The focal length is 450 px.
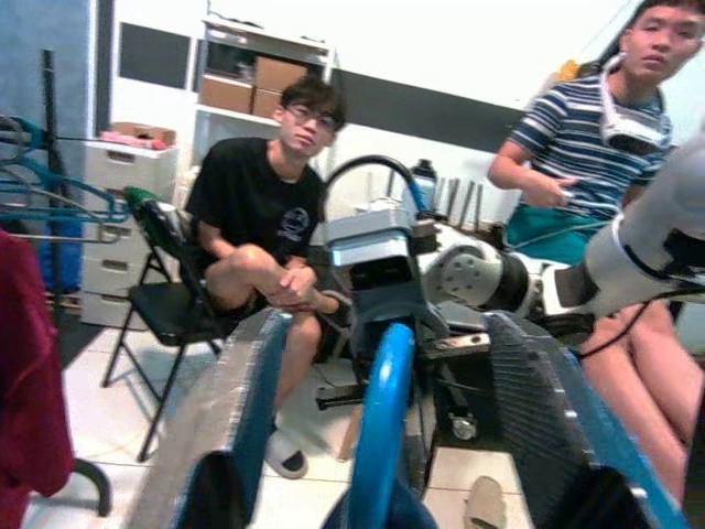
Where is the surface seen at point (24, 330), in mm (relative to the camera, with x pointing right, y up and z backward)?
(-446, -92, -611)

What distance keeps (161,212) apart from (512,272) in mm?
1026

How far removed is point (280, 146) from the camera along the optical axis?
50.37 inches

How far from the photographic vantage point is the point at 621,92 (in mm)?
1186

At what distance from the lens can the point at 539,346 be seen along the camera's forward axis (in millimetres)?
85

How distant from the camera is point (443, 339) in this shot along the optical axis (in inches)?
11.31

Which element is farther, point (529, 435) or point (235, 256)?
point (235, 256)

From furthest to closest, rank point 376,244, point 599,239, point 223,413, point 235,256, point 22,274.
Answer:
point 235,256
point 22,274
point 599,239
point 376,244
point 223,413

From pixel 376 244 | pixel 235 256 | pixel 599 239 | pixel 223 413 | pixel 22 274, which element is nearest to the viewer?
pixel 223 413

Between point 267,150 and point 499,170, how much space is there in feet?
2.263

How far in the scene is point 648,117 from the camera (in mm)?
1174

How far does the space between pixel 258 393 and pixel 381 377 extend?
33mm

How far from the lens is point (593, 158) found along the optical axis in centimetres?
124.5

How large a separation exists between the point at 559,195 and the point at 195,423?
1282 mm

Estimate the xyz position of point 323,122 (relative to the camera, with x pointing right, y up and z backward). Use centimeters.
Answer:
(-7.8, 37.0, -119.4)

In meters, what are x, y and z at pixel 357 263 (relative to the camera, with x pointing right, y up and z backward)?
(0.002, -0.001, -0.247)

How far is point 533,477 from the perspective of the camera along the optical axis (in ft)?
0.257

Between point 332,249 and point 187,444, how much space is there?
7.67 inches

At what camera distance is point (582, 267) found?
357mm

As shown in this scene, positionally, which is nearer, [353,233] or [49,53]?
[353,233]

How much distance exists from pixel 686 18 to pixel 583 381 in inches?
53.10

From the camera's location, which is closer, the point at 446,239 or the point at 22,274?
the point at 446,239

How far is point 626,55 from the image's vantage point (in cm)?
114.6
